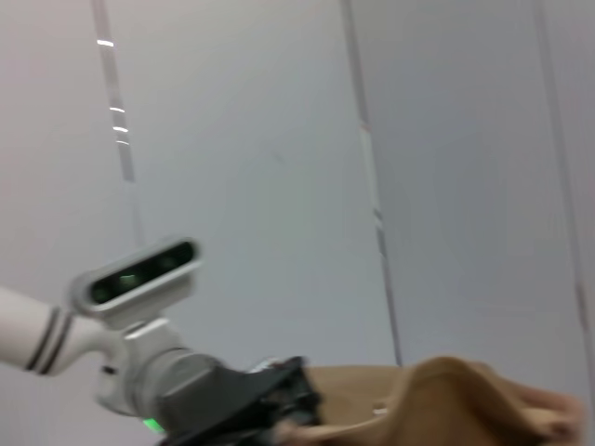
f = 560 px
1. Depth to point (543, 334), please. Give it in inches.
26.9 in
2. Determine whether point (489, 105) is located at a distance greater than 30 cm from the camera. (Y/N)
Y
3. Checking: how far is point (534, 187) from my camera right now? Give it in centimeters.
67.0 cm
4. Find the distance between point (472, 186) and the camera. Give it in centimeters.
76.6 cm
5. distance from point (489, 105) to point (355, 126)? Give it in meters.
0.287 m
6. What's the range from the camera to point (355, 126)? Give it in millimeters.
967 mm
